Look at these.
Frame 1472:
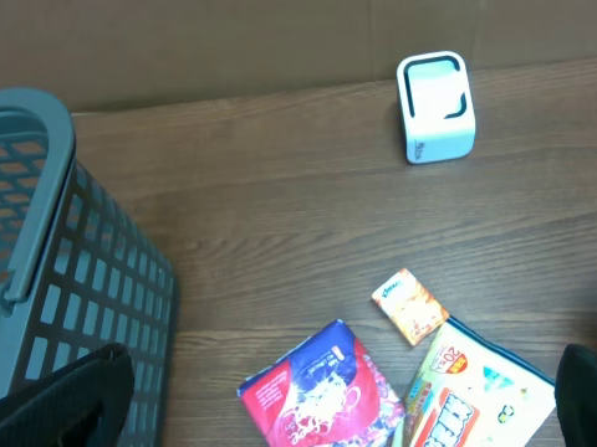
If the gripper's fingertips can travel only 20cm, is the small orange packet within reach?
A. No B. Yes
A. No
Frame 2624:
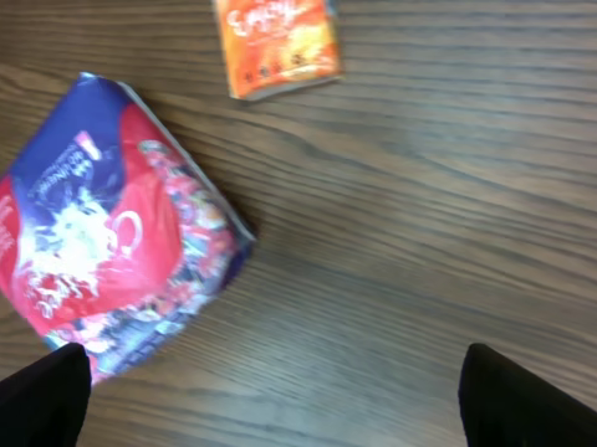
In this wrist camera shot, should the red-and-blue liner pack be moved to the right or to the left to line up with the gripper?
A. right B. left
A. right
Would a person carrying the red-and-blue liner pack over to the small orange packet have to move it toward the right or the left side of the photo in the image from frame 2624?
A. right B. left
A. right
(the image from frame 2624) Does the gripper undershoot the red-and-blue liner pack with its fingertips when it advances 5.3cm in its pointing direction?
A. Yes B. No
A. Yes
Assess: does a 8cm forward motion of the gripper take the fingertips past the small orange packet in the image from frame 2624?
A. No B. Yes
A. No
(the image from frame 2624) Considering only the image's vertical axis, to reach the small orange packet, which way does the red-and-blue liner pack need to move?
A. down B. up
B. up
